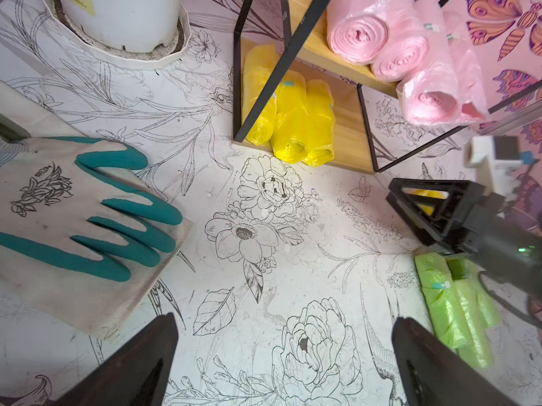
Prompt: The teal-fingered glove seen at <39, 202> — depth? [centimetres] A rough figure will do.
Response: About 21 centimetres.

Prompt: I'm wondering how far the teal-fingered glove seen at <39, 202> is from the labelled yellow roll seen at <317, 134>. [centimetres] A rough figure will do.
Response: About 32 centimetres.

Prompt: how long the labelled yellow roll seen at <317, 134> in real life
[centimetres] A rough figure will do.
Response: About 15 centimetres.

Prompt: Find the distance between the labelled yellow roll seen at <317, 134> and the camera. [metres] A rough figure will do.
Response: About 0.36 metres.

